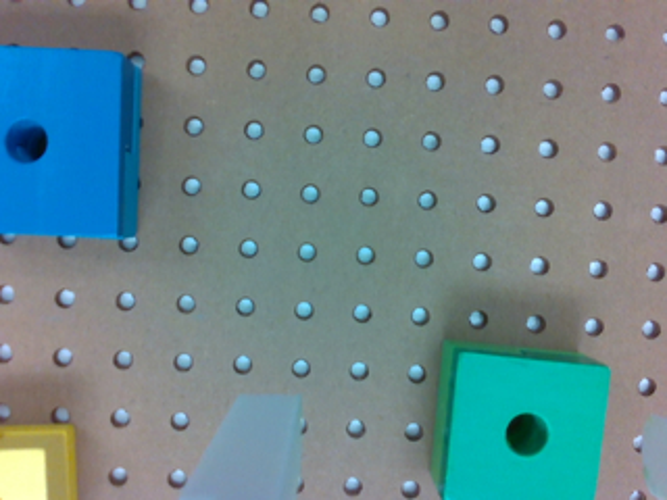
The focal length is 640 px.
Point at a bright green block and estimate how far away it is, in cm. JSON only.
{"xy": [520, 423], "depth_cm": 27.3}
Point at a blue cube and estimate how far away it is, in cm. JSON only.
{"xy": [69, 101], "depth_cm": 24.1}
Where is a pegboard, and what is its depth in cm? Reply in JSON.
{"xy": [501, 157], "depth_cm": 27.6}
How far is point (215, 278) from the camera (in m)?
0.274
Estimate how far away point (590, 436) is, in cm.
25.1
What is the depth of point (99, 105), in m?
0.241
